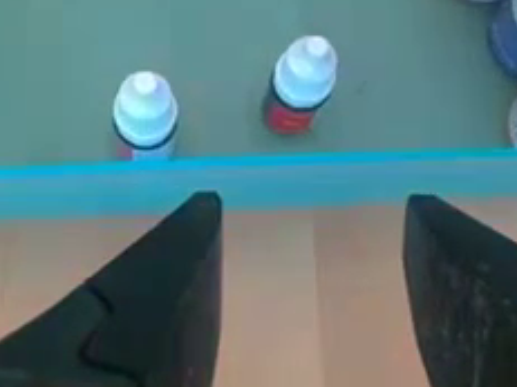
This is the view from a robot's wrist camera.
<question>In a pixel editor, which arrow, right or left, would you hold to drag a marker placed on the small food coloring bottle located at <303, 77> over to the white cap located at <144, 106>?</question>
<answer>left</answer>
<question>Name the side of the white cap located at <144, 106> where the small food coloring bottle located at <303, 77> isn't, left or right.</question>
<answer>left</answer>
